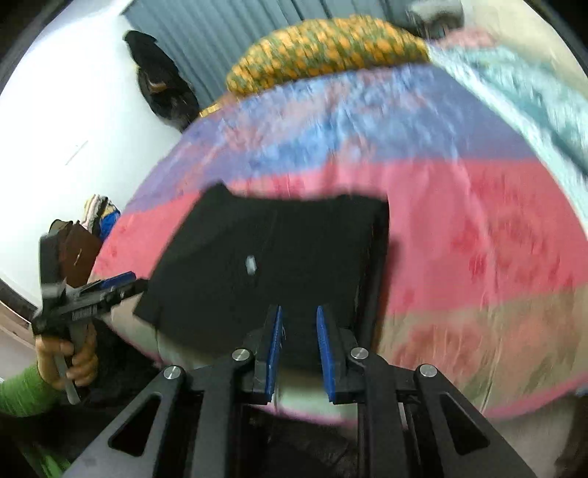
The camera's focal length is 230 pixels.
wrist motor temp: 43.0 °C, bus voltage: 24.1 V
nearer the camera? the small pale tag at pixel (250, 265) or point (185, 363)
small pale tag at pixel (250, 265)
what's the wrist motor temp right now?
The wrist motor is at 43.0 °C.
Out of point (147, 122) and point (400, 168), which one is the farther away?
point (147, 122)
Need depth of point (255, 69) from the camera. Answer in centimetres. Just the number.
76.5
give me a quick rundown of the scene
A dark piece of fabric lies on a bed with a colorful patterned cover, with a patterned pillow at the far end. Gripper jaws are in the foreground, and a hand at the left holds another black gripper-like device. A dark item hangs on the pale wall at the back left.
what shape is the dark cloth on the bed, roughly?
It's roughly a four-sided shape with uneven edges.
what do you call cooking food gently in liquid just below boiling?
simmering
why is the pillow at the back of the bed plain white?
It's not, it's yellow and green patterned.
